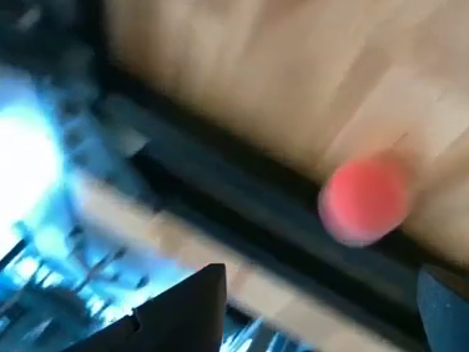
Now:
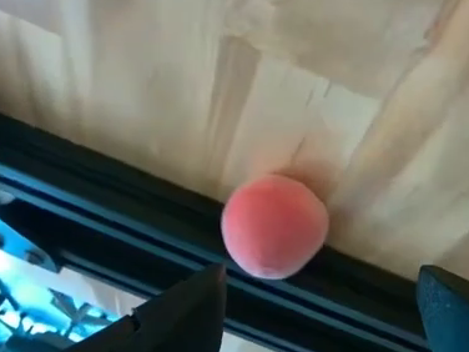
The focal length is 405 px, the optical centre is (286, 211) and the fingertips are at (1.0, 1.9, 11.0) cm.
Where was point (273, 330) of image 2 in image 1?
[338, 288]
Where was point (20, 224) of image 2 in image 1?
[138, 170]
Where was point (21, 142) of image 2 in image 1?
[155, 104]
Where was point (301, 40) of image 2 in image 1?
[431, 56]
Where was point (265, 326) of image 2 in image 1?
[331, 284]
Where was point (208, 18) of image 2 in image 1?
[359, 32]
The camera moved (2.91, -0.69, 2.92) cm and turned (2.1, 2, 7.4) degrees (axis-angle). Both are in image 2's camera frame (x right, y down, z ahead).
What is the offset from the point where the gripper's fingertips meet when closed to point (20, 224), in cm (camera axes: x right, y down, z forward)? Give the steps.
Same point in image 1: (138, 170)
Lens distortion: small
Corrected for the turn = (138, 170) rotated by (-2.1, -2, -7.4) degrees = (119, 205)
Shift in x = 119 - 20 = 99 px
Pixels from centre = 119 - 286 = -167 px
Depth = (focal length * move right - pixels from centre * move ahead) / shift = (405 * 2.91 - (-167) * 2.92) / 99 = (1178.55 - (-487.64)) / 99 = 1666.19 / 99 = 16.8 cm
Right of the camera = (x - centre x) * depth / focal length = (20 - 286) * 16.8 / 405 = -11.0 cm
Down from the camera = (y - centre y) * depth / focal length = (224 - 211) * 16.8 / 405 = 0.5 cm
From the fingertips = (right, down, depth) - fingertips = (-11.0, 0.5, 16.8) - (1.0, 1.9, 11.0) = (-12.0, -1.4, 5.8) cm
Between the fingers? no
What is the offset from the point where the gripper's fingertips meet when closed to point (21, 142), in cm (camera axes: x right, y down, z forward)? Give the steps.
Same point in image 1: (155, 104)
Lens distortion: small
Corrected for the turn = (155, 104) rotated by (-2.1, -2, -7.4) degrees = (129, 137)
Shift in x = 129 - 21 = 108 px
Pixels from centre = 129 - 286 = -157 px
Depth = (focal length * move right - pixels from centre * move ahead) / shift = (405 * 2.91 - (-157) * 2.92) / 108 = (1178.55 - (-458.44)) / 108 = 1636.99 / 108 = 15.2 cm
Right of the camera: about -10.1 cm
Down from the camera: about -2.6 cm
From the fingertips = (right, down, depth) - fingertips = (-10.1, -2.6, 15.2) - (1.0, 1.9, 11.0) = (-11.1, -4.5, 4.2) cm
Between the fingers? no
